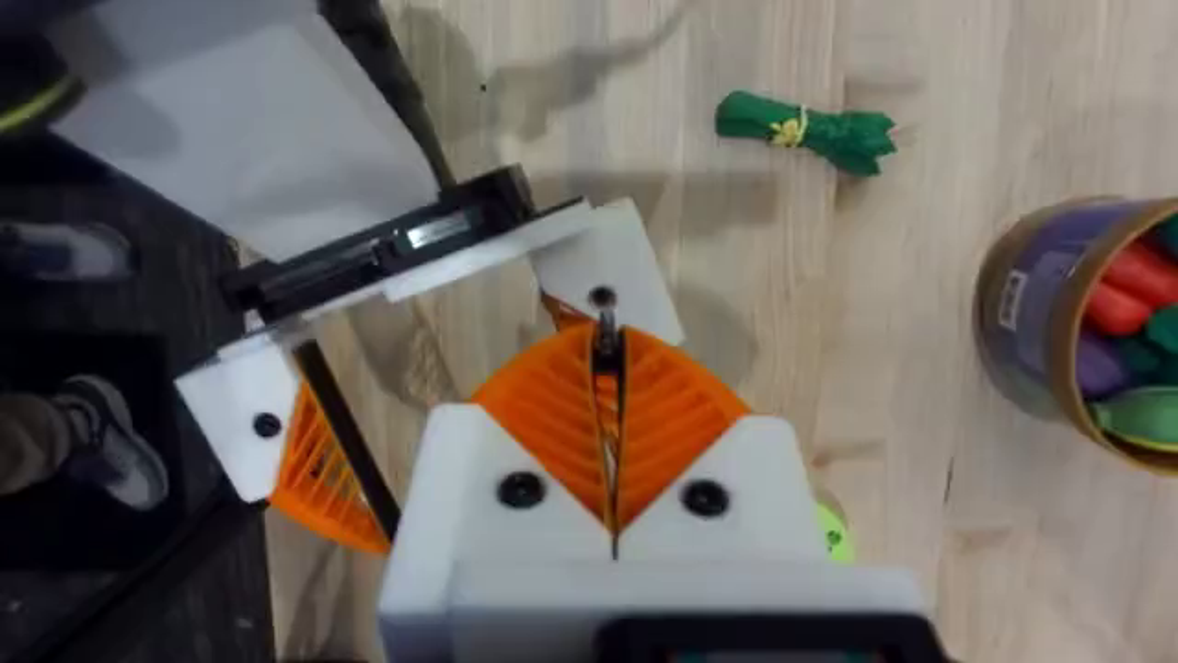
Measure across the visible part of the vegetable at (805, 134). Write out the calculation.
Real span ≈ 10.1 cm
Endpoints: (715, 120), (895, 148)
Span in pixels = √((895 − 715)² + (148 − 120)²) = 182 px
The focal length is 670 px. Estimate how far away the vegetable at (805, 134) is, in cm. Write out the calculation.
Distance from the camera = focal length × real span / span in pixels = 670 × 10.1 / 182 = 37.2 cm
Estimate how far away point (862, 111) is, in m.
0.381
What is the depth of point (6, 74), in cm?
10.6
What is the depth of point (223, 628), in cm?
140.2
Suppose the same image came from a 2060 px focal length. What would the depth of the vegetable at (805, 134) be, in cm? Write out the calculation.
Distance from the camera = focal length × real span / span in pixels = 2060 × 10.1 / 182 = 114.3 cm
